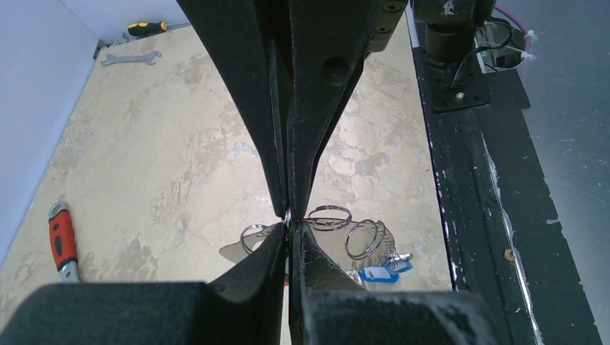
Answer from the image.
Prompt: What's the straight distance from the point at (224, 67) over to the point at (409, 105) in centimeters?
Response: 39.4 cm.

Prompt: What's the distance to the point at (431, 172) from the camera position in centimeters?
Response: 38.6 cm.

Prompt: Compare the depth of the point at (248, 37) and the point at (409, 105); which is closer to the camera?
Response: The point at (248, 37).

Prompt: Ranking the point at (15, 111) and the point at (595, 87) by distance from the camera, which comes out farther?
Response: The point at (15, 111).

Prompt: Pick the farther one: the point at (224, 67) or the point at (26, 68).
Response: The point at (26, 68).

Prompt: Quick check: how far is the point at (26, 68) from the point at (15, 111) in centimeters?
Response: 9.7 cm.

Prompt: So how far is the point at (248, 37) from the point at (431, 172) in centimeters?
Response: 35.3 cm.

